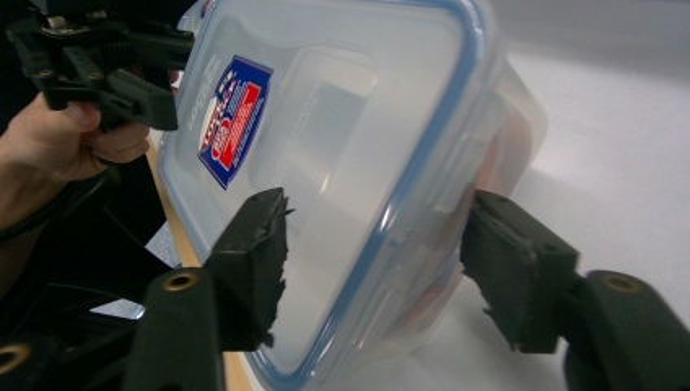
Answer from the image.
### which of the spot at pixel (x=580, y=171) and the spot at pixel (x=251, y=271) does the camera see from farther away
the spot at pixel (x=580, y=171)

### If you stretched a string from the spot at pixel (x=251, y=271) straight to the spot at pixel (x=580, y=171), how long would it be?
about 13.9 cm

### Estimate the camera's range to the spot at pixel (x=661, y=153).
about 13.1 cm

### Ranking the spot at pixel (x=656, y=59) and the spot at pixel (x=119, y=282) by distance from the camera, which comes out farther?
the spot at pixel (x=119, y=282)

